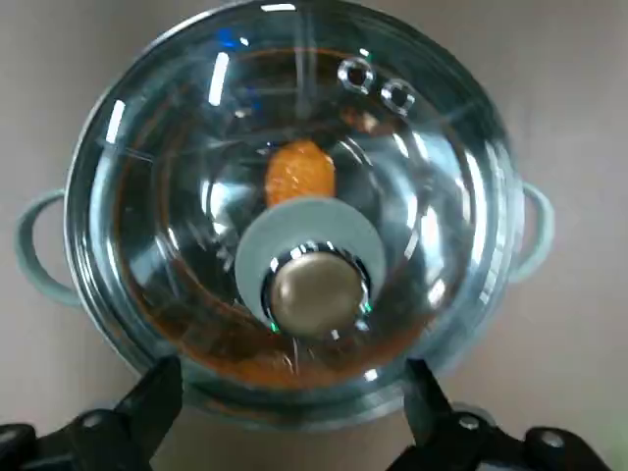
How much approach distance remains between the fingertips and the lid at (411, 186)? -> Approximately 11.3 cm.
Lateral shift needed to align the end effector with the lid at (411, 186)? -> Right 7.1 cm.
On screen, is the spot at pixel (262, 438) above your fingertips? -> No.
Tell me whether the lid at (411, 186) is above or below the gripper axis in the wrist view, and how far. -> Up 7.4 cm.
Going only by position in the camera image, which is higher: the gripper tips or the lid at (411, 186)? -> The lid at (411, 186).
